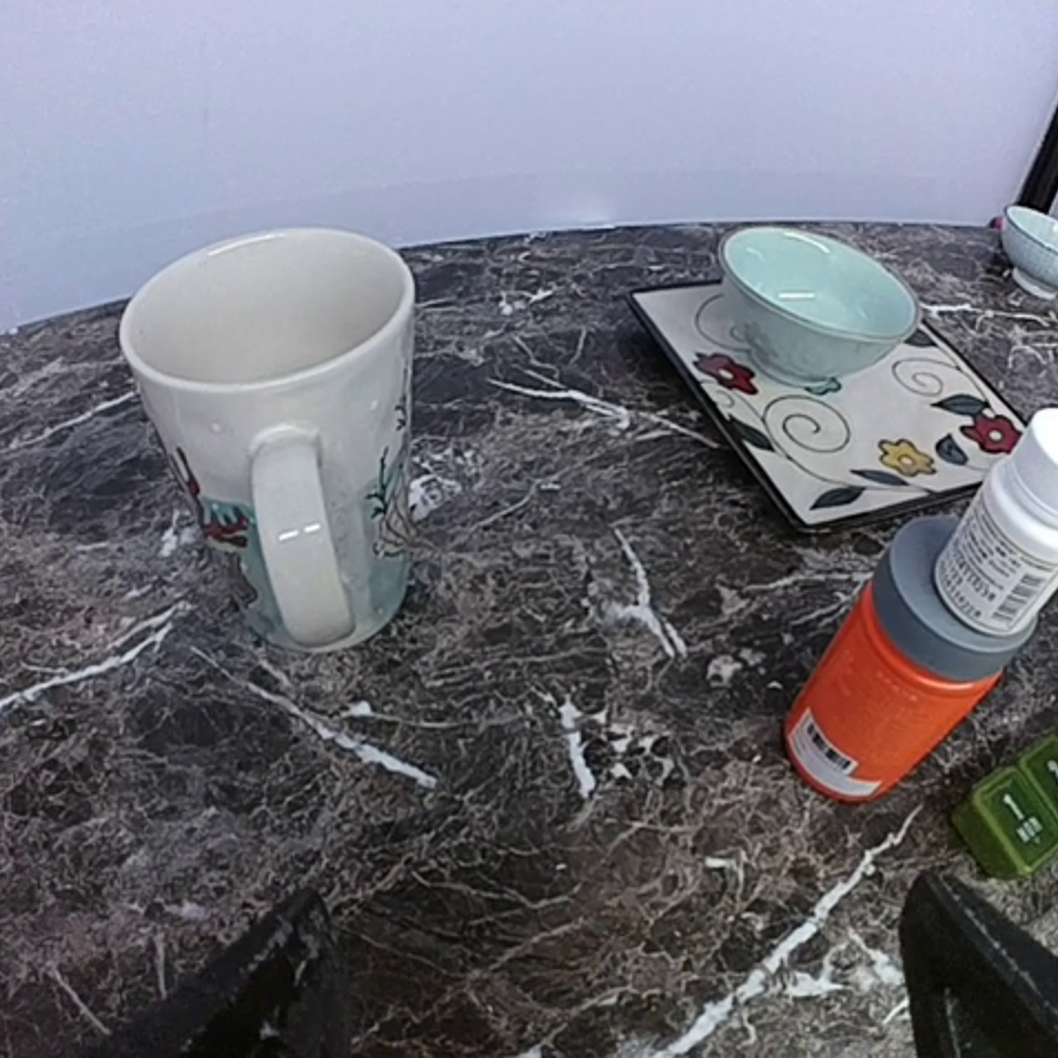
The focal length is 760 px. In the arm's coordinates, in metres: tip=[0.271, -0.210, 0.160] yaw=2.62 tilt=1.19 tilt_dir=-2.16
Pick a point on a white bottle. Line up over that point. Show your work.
White bottle: at (1025, 531)
Where the gripper would land: (549, 1035)
Error right in the image ≈ 0.099 m
Error up in the image ≈ 0.088 m
Image right, in the arm's axes = (cos(yaw), sin(yaw)) = (cos(2.62), sin(2.62)) = (-0.867, 0.498)
Image up, in the arm's axes = (-sin(yaw), cos(yaw)) = (-0.498, -0.867)
Move = error right · image right + error up · image up = 0.099 · (-0.867, 0.498) + 0.088 · (-0.498, -0.867) = (-0.130, -0.027) m
Target = tip + move = (0.271, -0.210) + (-0.130, -0.027) = (0.141, -0.237) m
Length of the move = √((-0.130)² + (-0.027)²) = 0.133 m
Lined up before moving (within 0.02 m)? 0.133 ≥ 0.02, so no
